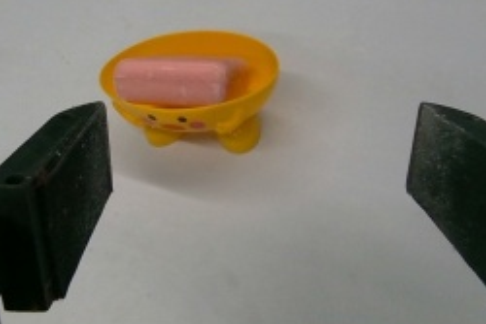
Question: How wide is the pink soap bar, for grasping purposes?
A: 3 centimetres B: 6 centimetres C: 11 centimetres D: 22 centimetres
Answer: A

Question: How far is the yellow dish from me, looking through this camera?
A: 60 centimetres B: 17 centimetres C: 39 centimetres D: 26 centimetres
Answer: D

